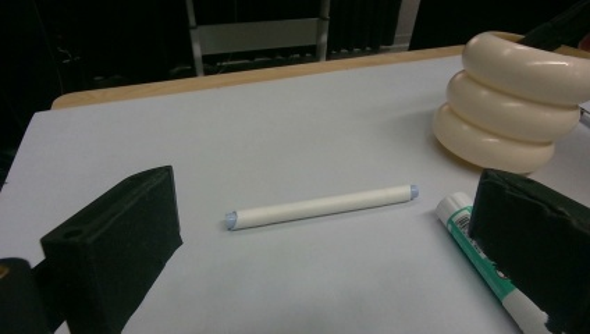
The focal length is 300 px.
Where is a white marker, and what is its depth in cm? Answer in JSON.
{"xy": [324, 205], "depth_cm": 22.3}
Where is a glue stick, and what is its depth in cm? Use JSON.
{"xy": [486, 269], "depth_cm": 17.8}
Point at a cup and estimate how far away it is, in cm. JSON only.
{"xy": [518, 105], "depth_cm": 22.5}
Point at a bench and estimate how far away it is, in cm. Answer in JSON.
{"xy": [278, 125], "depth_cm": 32.6}
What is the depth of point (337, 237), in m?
0.21
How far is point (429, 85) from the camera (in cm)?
43.1
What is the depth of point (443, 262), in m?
0.20
